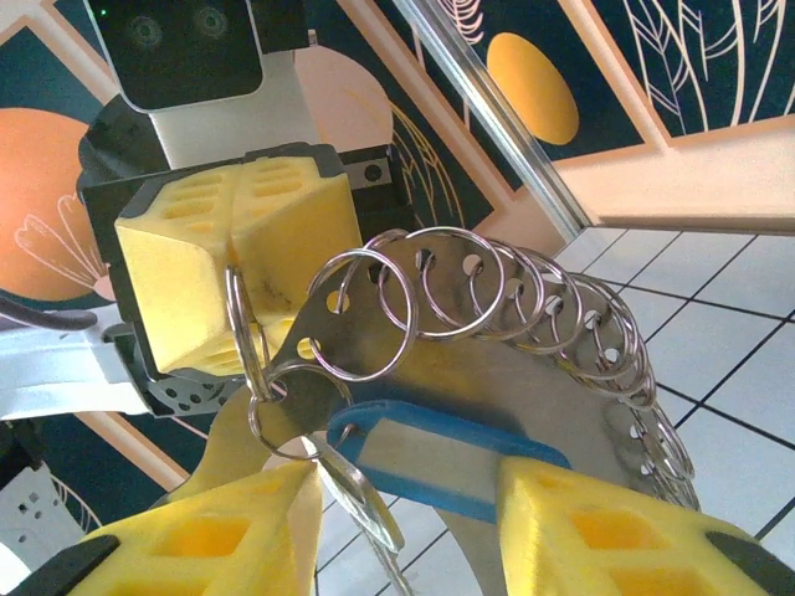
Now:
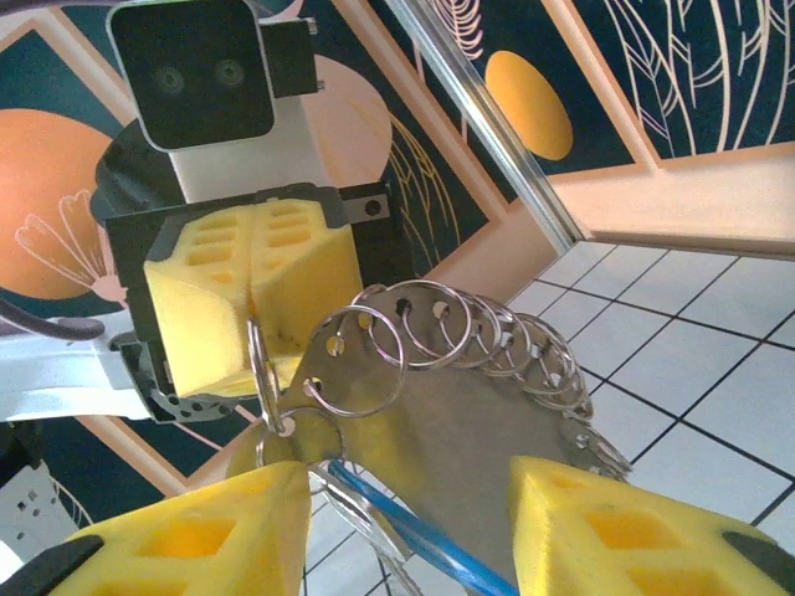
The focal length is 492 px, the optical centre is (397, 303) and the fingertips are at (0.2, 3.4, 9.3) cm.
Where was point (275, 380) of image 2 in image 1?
[263, 345]
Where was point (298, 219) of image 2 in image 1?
[289, 172]
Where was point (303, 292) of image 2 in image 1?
[294, 242]
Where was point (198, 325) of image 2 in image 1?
[174, 283]
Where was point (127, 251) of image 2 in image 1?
[103, 217]
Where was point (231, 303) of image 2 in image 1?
[209, 252]
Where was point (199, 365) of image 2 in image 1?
[177, 330]
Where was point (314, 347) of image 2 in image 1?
[311, 302]
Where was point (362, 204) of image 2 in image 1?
[361, 168]
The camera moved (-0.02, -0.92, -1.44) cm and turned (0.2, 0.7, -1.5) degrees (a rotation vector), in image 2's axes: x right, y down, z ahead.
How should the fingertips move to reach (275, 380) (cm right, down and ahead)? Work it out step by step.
Same point in image 1: (263, 345)
Lens distortion: small
Corrected for the turn = (263, 345) rotated by (-0.2, -0.7, 1.5) degrees = (255, 343)
Parallax in y = 343 − 380 = -37 px
Pixels from centre = 343 − 303 = 40 px
Depth = (focal length × move down − pixels from centre × move ahead) / parallax = (492 × (-0.92) − 40 × (-1.44)) / (-37) = (-452.64 − (-57.6)) / (-37) = -395.04 / (-37) = 10.7 cm
Right of the camera = (x − centre x) × depth / focal length = (275 − 397) × 10.7 / 492 = -2.7 cm
Down from the camera = (y − centre y) × depth / focal length = (380 − 303) × 10.7 / 492 = 1.7 cm
Offset = (right, down, depth) − fingertips = (-2.7, 1.7, 10.7) − (0.2, 3.4, 9.3) = (-2.9, -1.7, 1.4) cm
If I closed now, would that point be between the fingertips? no
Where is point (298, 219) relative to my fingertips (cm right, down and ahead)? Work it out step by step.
Same point in image 1: (289, 172)
Lens distortion: small
Corrected for the turn = (289, 172) rotated by (-0.2, -0.7, 1.5) degrees = (286, 171)
Parallax in y = 171 − 219 = -48 px
Pixels from centre = 171 − 303 = -132 px
Depth = (focal length × move down − pixels from centre × move ahead) / parallax = (492 × (-0.92) − (-132) × (-1.44)) / (-48) = (-452.64 − 190.08) / (-48) = -642.72 / (-48) = 13.4 cm
Right of the camera = (x − centre x) × depth / focal length = (298 − 397) × 13.4 / 492 = -2.7 cm
Down from the camera = (y − centre y) × depth / focal length = (219 − 303) × 13.4 / 492 = -2.3 cm
Offset = (right, down, depth) − fingertips = (-2.7, -2.3, 13.4) − (0.2, 3.4, 9.3) = (-2.9, -5.7, 4.1) cm
If I closed now, would that point be between the fingertips? no
